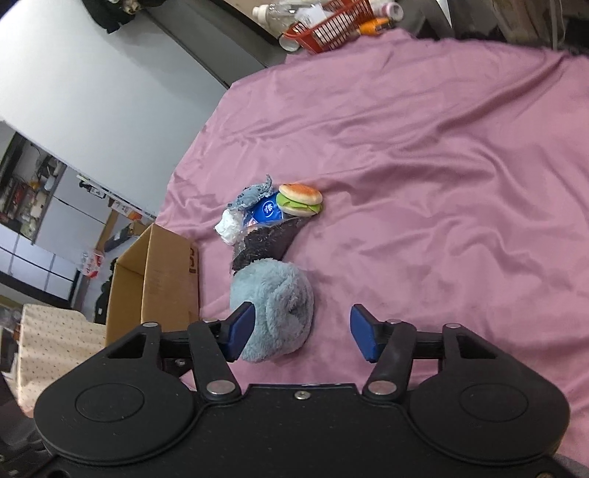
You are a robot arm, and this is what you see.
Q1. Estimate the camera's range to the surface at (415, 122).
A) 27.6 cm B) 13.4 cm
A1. A

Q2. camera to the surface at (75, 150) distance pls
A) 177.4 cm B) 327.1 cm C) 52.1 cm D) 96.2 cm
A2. D

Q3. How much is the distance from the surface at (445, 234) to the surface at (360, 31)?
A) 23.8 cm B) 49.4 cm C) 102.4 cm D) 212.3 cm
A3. B

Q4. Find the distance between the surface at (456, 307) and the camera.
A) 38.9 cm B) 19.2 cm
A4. B

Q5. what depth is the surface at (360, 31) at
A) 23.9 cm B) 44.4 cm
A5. B

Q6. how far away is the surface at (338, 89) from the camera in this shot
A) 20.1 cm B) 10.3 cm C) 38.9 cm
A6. C

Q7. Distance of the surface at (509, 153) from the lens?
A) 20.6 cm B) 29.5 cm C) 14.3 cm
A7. A

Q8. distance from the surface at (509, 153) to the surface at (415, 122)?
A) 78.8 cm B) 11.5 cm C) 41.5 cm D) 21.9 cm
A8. B

